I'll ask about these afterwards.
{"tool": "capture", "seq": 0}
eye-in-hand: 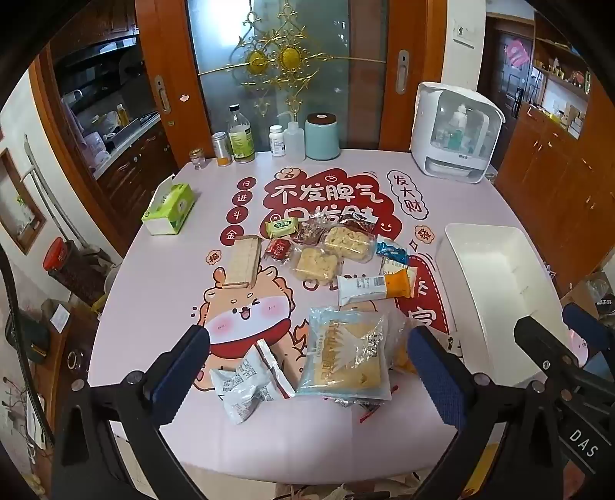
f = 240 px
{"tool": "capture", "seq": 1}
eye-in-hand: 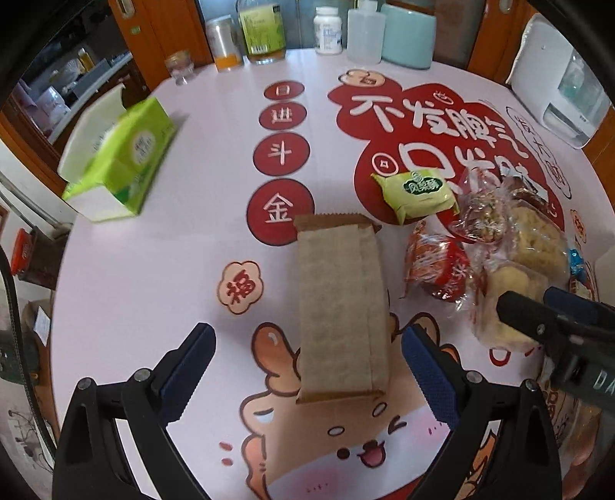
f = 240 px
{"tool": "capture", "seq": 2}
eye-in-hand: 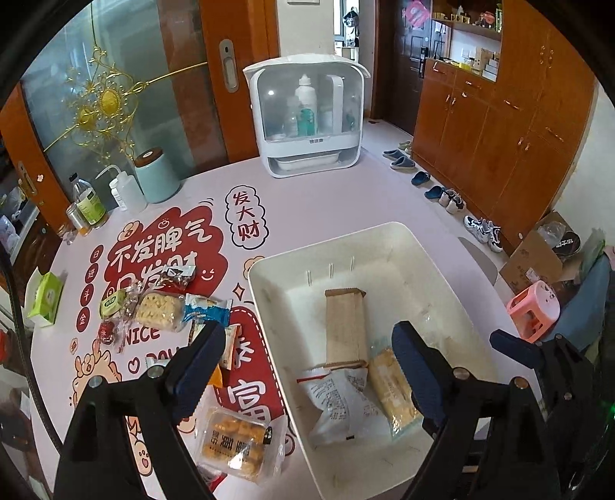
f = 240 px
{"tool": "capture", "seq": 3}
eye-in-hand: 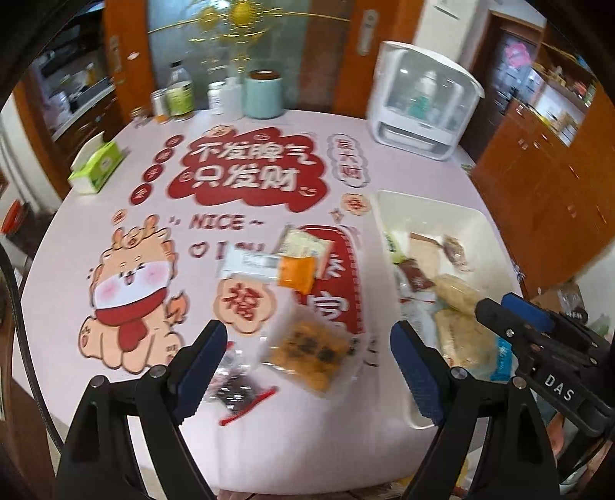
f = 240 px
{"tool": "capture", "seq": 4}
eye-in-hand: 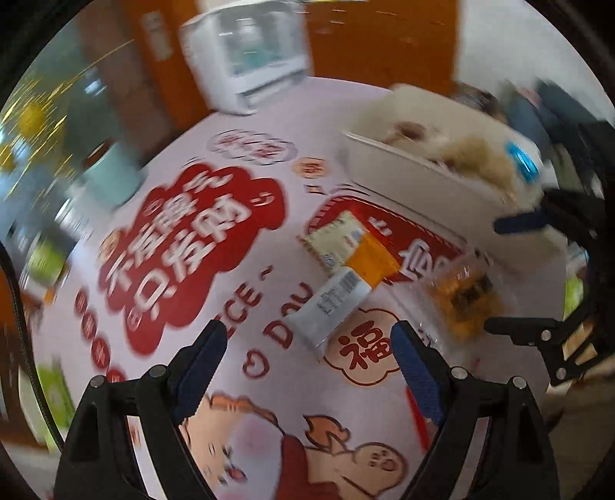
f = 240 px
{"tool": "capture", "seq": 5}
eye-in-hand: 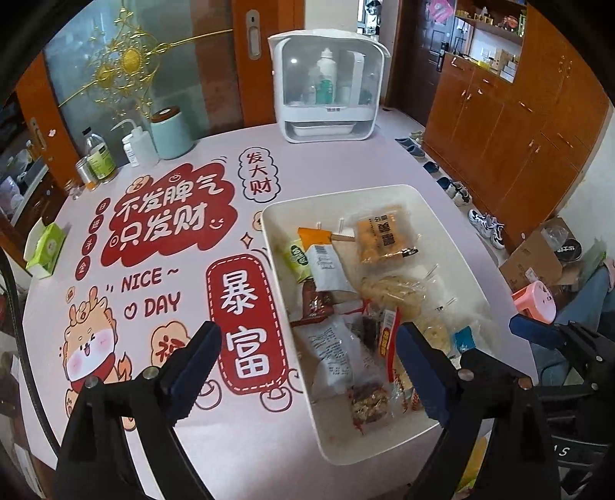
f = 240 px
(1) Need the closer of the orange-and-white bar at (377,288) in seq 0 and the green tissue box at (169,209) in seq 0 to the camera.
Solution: orange-and-white bar
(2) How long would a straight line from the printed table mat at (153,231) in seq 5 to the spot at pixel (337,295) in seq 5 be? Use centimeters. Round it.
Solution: 37
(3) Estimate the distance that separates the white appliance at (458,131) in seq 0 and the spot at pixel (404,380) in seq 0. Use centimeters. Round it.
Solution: 67
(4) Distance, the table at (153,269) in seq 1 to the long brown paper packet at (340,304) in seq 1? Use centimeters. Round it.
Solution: 16
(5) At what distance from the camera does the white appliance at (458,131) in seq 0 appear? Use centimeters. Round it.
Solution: 51
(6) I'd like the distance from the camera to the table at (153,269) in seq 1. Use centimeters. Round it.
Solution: 17
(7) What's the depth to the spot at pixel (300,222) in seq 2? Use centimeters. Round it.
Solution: 47
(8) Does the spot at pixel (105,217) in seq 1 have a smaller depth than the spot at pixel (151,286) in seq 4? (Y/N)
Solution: Y
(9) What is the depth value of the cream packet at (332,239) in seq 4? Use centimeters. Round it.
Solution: 26
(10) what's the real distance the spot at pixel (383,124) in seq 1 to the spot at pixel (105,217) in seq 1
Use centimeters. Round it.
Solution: 32
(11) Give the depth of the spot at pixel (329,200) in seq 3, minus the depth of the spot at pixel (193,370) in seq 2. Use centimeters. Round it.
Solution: 34
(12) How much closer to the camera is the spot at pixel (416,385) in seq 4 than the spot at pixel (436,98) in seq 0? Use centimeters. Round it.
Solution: 36
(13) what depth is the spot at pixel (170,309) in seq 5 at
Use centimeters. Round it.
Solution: 31
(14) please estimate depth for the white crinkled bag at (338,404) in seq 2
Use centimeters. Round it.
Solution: 23
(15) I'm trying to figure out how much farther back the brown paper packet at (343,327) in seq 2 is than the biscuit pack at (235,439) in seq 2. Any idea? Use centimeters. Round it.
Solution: 11
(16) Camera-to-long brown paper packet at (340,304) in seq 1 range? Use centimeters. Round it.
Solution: 14
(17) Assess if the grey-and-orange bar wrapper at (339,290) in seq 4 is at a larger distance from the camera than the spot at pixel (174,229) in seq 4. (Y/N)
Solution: N
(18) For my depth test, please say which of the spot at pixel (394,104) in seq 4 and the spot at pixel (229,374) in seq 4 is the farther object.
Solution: spot at pixel (394,104) in seq 4
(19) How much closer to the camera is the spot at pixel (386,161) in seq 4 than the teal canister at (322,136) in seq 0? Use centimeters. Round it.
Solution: 38
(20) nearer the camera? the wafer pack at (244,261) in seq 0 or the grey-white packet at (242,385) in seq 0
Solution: grey-white packet
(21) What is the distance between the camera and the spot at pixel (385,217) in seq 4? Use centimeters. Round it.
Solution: 29
